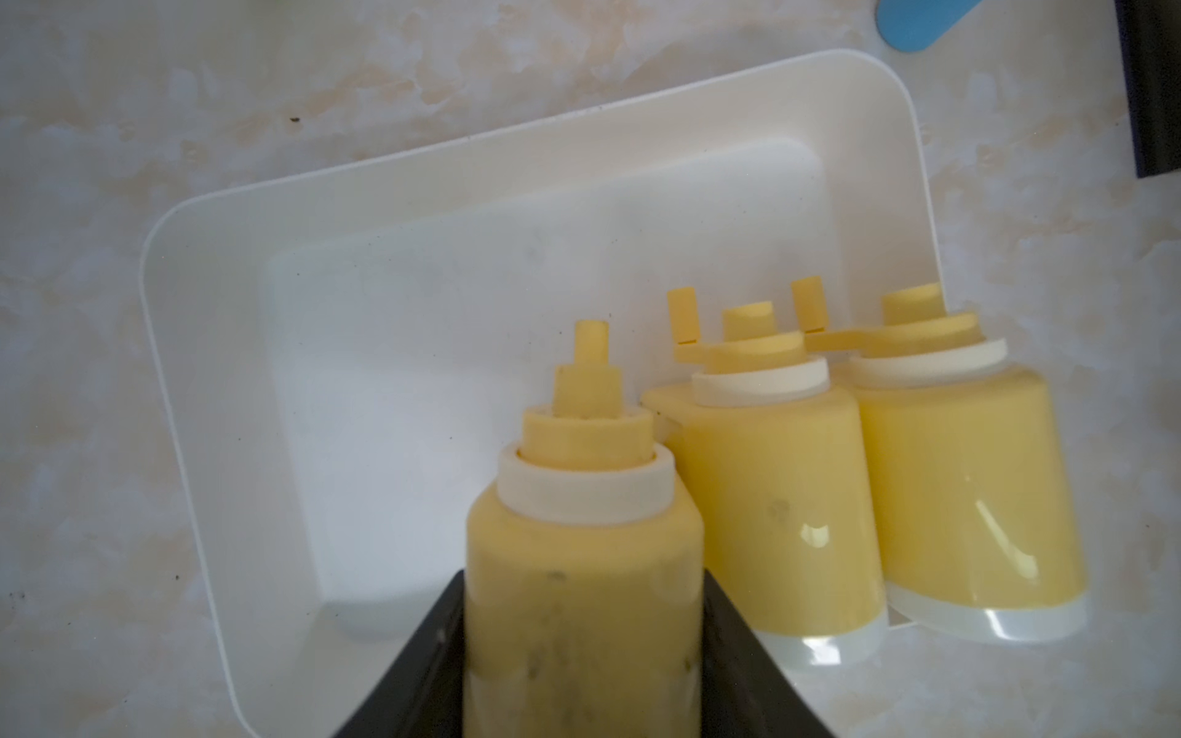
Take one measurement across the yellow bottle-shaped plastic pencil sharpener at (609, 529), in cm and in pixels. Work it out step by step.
Real size ≈ 4.3 cm
Edges: (467, 528), (703, 530)
Size in pixels = √((703 − 467)² + (530 − 528)²) = 236 px
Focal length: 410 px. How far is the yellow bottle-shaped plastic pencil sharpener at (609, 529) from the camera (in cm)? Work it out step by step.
Depth = focal length × real size ÷ size in pixels = 410 × 4.3 ÷ 236 = 7.5 cm
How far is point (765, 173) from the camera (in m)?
0.18
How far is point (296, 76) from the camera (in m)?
0.18
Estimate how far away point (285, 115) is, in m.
0.18
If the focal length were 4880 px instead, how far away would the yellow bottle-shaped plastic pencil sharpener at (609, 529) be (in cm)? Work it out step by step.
Depth = focal length × real size ÷ size in pixels = 4880 × 4.3 ÷ 236 = 88.9 cm
